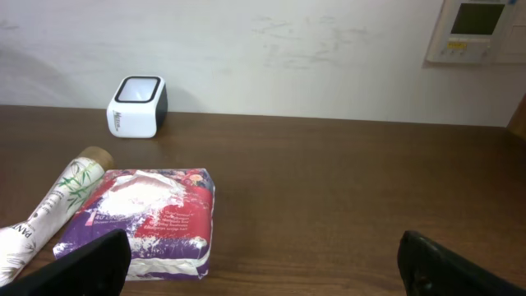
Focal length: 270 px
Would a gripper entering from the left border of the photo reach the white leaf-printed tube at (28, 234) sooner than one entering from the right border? yes
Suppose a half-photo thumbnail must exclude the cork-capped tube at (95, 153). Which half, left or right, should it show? right
